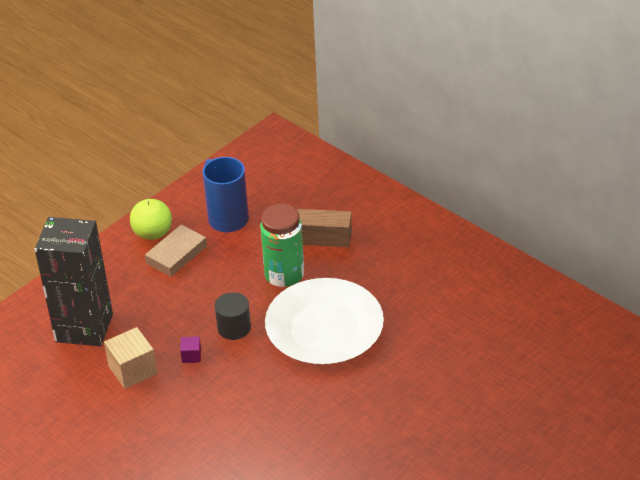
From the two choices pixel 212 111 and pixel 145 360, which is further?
pixel 212 111

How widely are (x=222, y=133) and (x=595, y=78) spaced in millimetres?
1883

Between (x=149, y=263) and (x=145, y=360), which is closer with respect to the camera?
(x=145, y=360)

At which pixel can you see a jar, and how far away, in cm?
[282,245], 239.2 cm

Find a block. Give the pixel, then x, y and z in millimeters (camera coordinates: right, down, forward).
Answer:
[326,227], at (10, -20, 2497)

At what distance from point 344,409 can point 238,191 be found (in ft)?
1.430

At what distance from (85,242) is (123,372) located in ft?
0.660

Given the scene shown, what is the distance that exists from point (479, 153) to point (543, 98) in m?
0.216

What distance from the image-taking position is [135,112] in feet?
13.762

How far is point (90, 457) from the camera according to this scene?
87.60 inches

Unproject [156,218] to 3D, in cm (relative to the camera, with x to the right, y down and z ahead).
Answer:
(-26.4, -3.5, 251.1)

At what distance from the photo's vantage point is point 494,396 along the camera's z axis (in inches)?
89.80

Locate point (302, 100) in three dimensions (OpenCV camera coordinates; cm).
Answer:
(-4.7, -37.7, 420.7)

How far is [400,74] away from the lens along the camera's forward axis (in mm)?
2682

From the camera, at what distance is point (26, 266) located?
3.774m

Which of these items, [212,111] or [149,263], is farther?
[212,111]

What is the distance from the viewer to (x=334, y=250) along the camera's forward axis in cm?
251.8

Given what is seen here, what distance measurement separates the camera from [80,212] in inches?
153.90

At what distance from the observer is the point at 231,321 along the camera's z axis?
7.722ft
